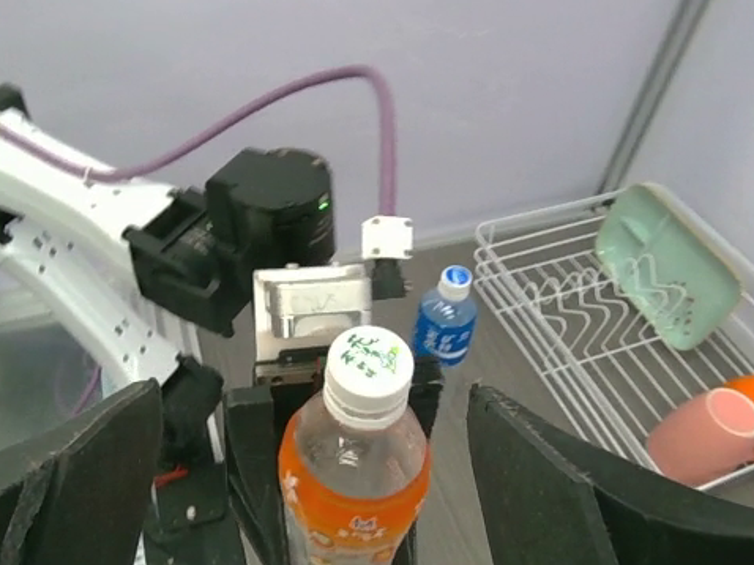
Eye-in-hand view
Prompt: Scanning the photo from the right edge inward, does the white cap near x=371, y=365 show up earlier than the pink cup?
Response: no

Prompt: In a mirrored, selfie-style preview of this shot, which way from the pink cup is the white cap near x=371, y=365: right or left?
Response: right

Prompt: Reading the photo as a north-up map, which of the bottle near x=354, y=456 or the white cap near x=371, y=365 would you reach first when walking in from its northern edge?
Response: the white cap

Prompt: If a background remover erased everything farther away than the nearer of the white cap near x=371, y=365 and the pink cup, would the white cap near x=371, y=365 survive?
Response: yes

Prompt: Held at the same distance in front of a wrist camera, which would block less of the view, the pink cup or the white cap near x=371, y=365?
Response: the white cap

